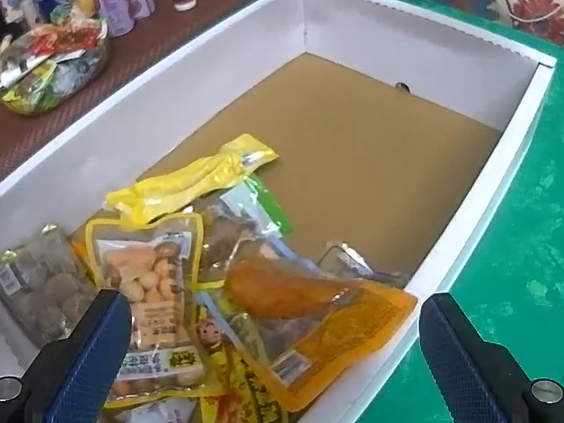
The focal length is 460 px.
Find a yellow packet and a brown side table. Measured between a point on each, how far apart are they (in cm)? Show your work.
Yellow packet: pixel (202, 174), depth: about 43.7 cm
Brown side table: pixel (224, 2), depth: about 89.0 cm
Offset across the image: about 35.9 cm
Depth offset = 89.0 - 43.7 = 45.3 cm
Distance = sqrt(offset across the image^2 + depth offset^2) = sqrt(35.9^2 + 45.3^2) = 57.8 cm
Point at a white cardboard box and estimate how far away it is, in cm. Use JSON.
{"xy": [498, 160], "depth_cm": 29.1}
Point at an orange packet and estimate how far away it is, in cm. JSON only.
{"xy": [314, 315], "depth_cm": 26.4}
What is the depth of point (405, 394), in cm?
28.8
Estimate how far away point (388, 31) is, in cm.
46.3
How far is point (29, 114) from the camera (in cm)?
70.0
